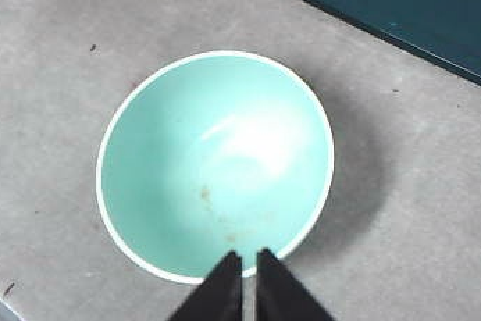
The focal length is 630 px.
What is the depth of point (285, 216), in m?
0.34
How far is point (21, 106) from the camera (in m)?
0.41
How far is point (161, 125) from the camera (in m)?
0.35
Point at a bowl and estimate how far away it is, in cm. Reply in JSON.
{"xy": [214, 164], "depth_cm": 36.2}
